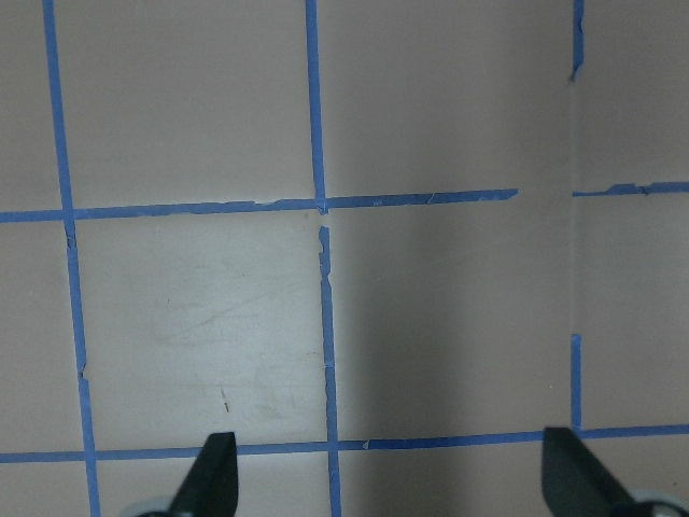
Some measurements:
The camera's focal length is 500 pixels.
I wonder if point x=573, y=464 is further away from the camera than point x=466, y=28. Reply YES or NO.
NO
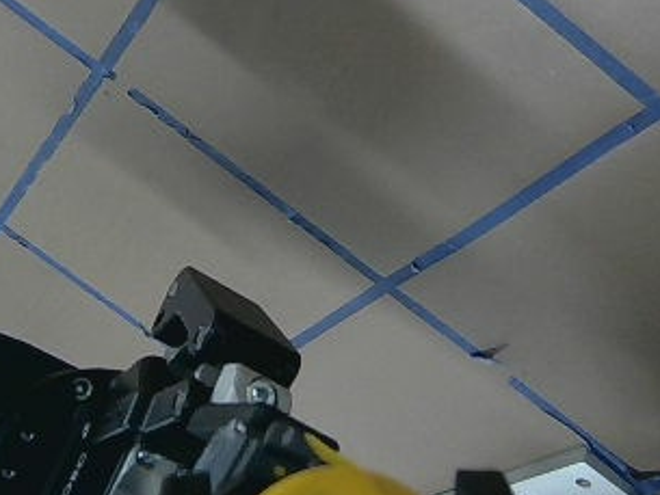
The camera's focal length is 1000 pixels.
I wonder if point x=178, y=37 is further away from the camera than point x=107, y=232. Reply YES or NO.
NO
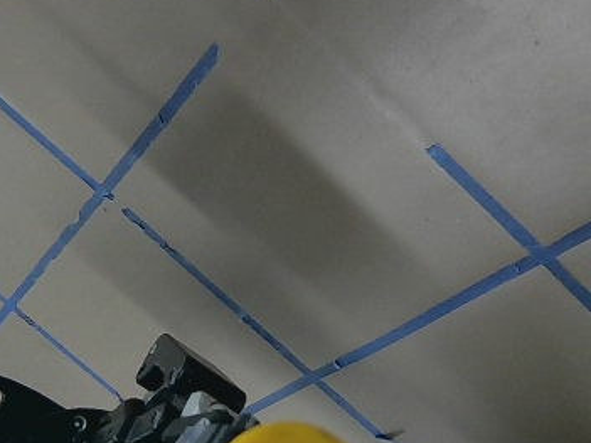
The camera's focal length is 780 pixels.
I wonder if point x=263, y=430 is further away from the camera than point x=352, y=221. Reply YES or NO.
NO
